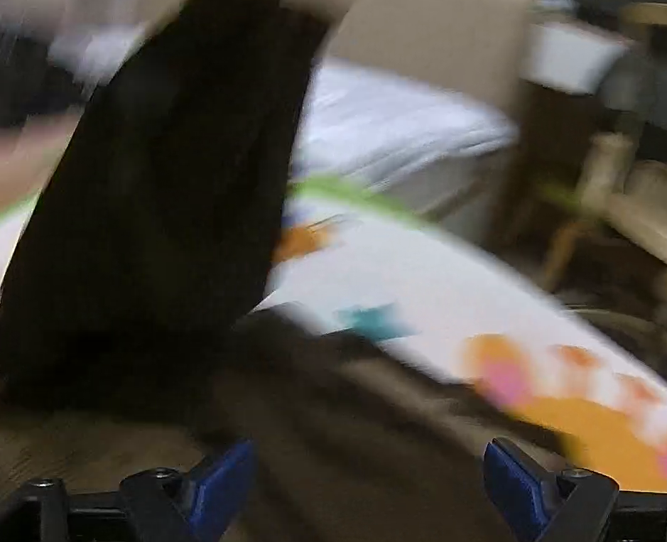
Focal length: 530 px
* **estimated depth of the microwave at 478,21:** Not in this picture
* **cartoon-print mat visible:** Yes
